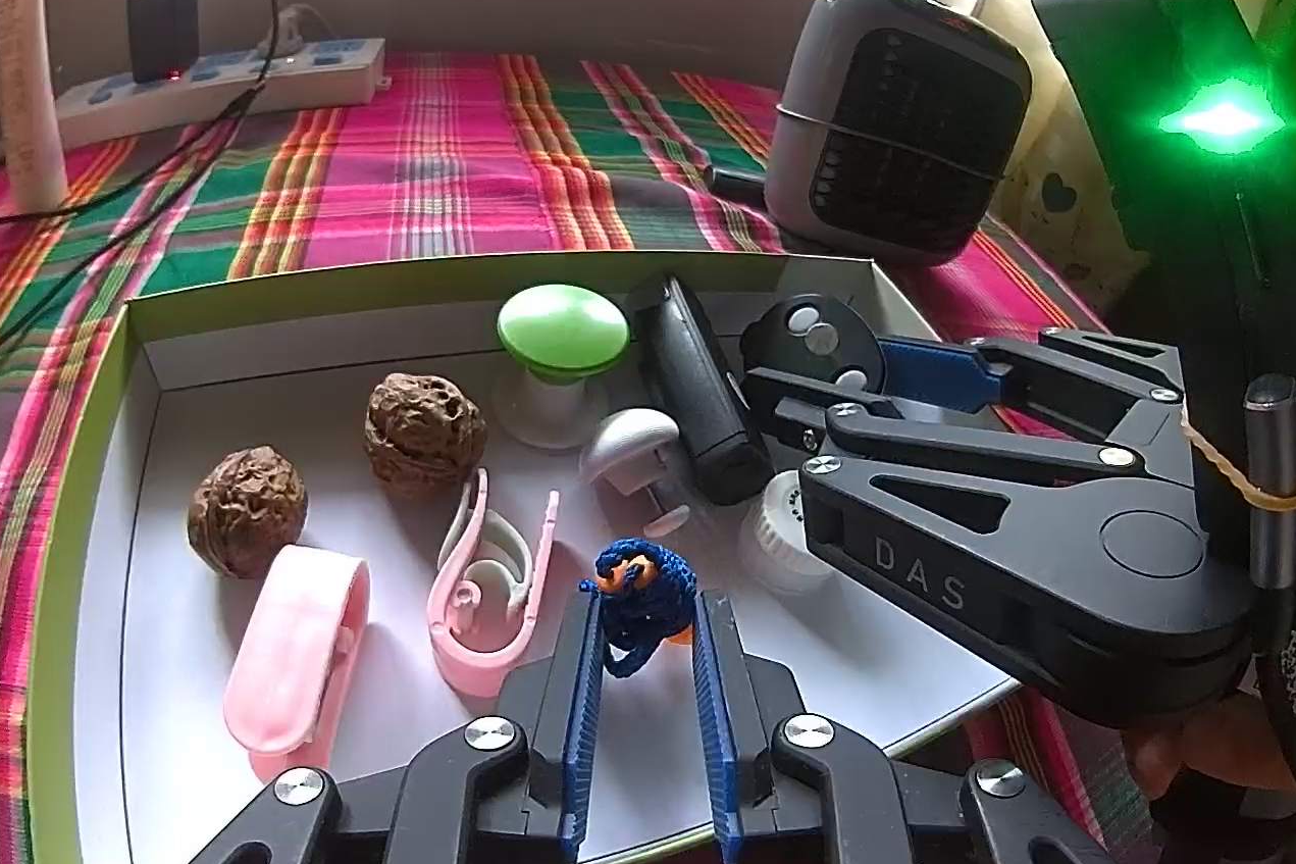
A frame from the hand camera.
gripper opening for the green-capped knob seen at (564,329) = 3.2 centimeters
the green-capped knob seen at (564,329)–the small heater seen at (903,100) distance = 18.7 centimeters
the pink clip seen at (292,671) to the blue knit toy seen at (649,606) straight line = 6.6 centimeters
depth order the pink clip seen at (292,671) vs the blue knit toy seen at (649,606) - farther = The blue knit toy
